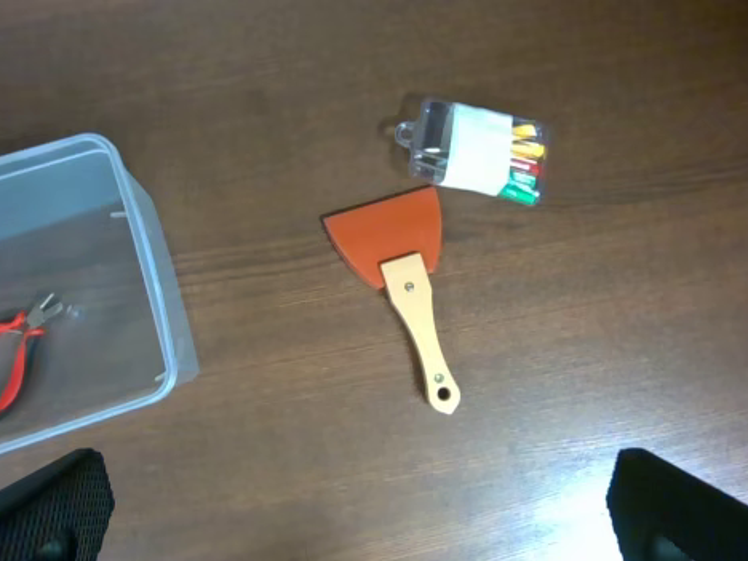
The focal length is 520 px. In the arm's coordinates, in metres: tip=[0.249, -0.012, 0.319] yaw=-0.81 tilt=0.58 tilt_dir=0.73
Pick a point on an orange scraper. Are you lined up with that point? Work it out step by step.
Orange scraper: pixel (385, 232)
Where the gripper would land: (345, 389)
Error right in the picture ≈ 0.033 m
Error up in the picture ≈ 0.129 m
Picture right, in the arm's axes = (cos(yaw), sin(yaw)) = (cos(-0.81), sin(-0.81)) = (0.689, -0.724)
Picture up, in the arm's axes = (-sin(yaw), cos(yaw)) = (0.724, 0.689)
Move = error right · picture right + error up · picture up = 0.033 · (0.689, -0.724) + 0.129 · (0.724, 0.689) = (0.116, 0.065) m
Target = tip + move = (0.249, -0.012) + (0.116, 0.065) = (0.365, 0.053) m
Distance to move = √(0.116² + 0.065²) = 0.133 m
Lined up (within 0.02 m)? 0.133 ≥ 0.02, so no
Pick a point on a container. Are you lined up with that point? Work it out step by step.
Container: pixel (31, 224)
Where the gripper would land: (345, 389)
Error right in the picture ≈ -0.263 m
Error up in the picture ≈ 0.133 m
Picture right, in the arm's axes = (cos(yaw), sin(yaw)) = (cos(-0.81), sin(-0.81)) = (0.689, -0.724)
Picture up, in the arm's axes = (-sin(yaw), cos(yaw)) = (0.724, 0.689)
Move = error right · picture right + error up · picture up = -0.263 · (0.689, -0.724) + 0.133 · (0.724, 0.689) = (-0.085, 0.282) m
Target = tip + move = (0.249, -0.012) + (-0.085, 0.282) = (0.164, 0.270) m
Distance to move = √((-0.085)² + 0.282²) = 0.295 m
Lined up (within 0.02 m)? 0.295 ≥ 0.02, so no
